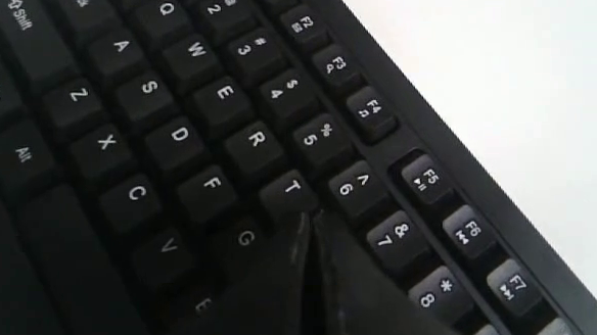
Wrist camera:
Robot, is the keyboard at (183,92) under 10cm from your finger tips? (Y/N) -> Y
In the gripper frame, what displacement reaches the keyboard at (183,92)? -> left 3.9cm; up 3.0cm; forward 5.4cm
